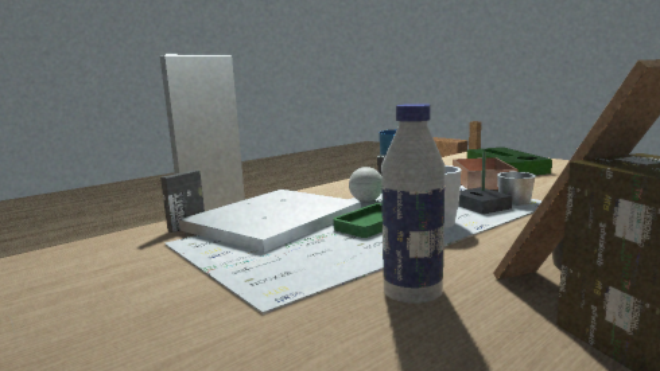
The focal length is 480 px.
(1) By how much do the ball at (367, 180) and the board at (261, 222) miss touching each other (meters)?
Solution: around 0.026 meters
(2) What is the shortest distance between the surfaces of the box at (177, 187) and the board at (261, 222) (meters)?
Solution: around 0.007 meters
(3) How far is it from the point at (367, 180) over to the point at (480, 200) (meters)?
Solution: around 0.174 meters
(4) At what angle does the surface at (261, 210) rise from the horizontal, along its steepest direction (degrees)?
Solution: around 0°
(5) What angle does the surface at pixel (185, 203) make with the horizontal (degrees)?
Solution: around 90°
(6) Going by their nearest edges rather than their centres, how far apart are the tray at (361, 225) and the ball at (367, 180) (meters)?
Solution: around 0.044 meters
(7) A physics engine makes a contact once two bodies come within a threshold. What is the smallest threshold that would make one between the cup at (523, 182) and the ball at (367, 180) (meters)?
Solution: around 0.178 meters
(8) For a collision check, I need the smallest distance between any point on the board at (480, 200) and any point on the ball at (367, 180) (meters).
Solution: around 0.108 meters
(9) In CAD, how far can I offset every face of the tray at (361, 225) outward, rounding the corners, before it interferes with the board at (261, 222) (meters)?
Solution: around 0.015 meters
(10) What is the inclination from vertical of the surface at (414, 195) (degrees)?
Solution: around 0°
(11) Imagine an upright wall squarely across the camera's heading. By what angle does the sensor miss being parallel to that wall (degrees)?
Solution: around 13°
